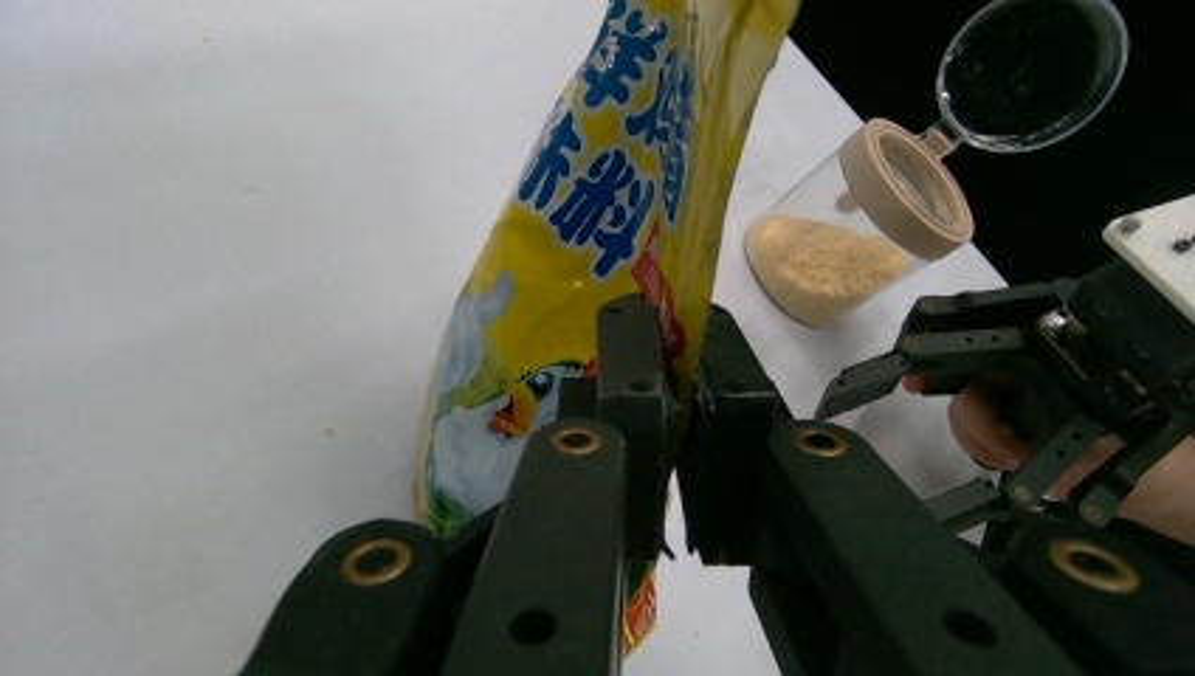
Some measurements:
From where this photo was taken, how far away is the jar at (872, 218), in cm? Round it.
Seen from the camera, the jar at (872, 218) lies at a depth of 30 cm.
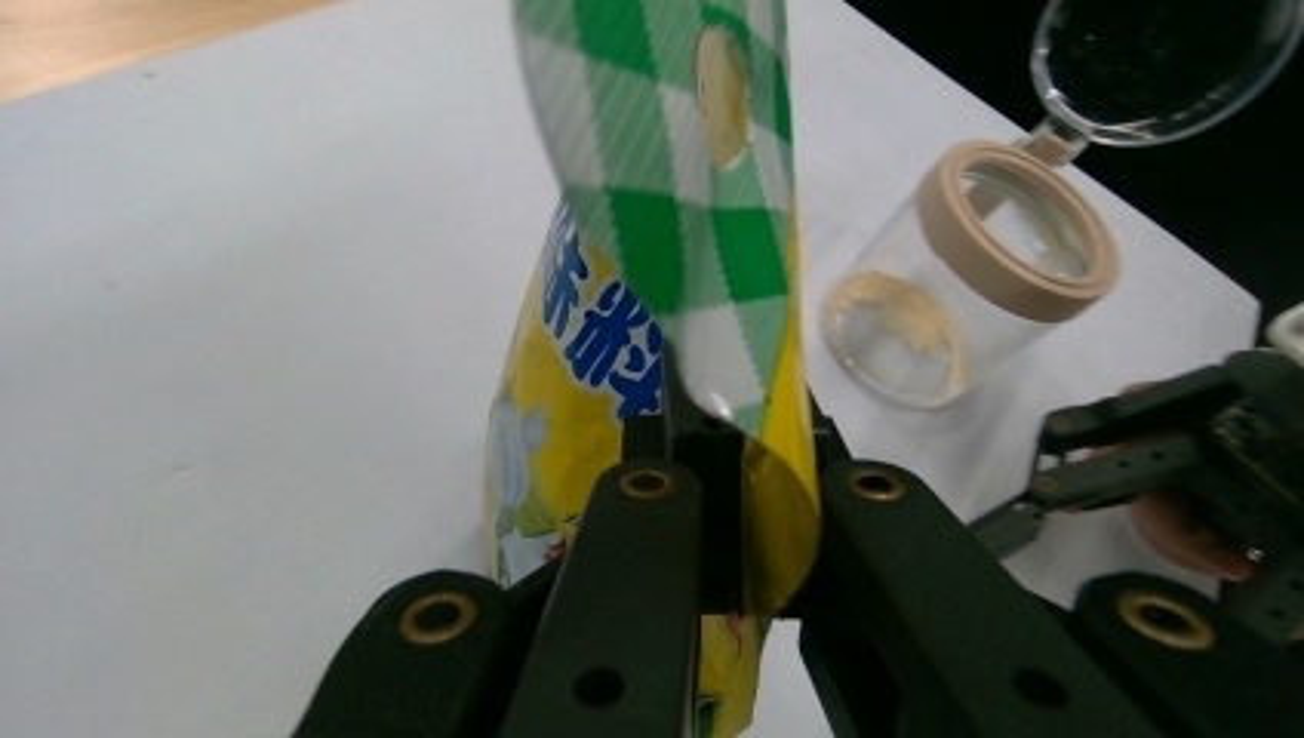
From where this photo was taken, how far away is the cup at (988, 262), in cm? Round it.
Seen from the camera, the cup at (988, 262) lies at a depth of 23 cm.
